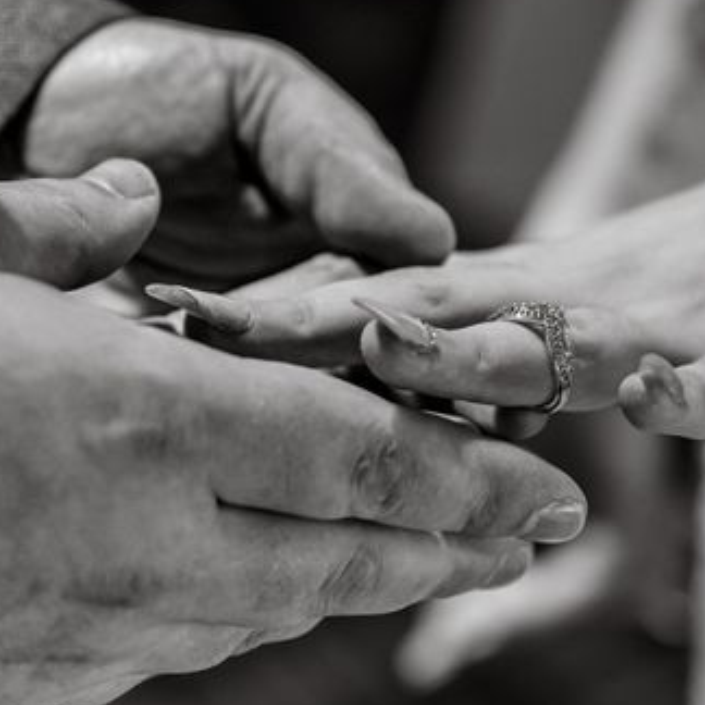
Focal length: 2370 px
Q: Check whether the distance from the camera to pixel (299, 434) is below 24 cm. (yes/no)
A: no
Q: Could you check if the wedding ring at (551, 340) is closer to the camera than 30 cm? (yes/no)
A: no
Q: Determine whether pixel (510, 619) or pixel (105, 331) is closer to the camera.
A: pixel (105, 331)
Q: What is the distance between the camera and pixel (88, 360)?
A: roughly 40.4 cm
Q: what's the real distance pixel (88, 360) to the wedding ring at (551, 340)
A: roughly 9.3 cm
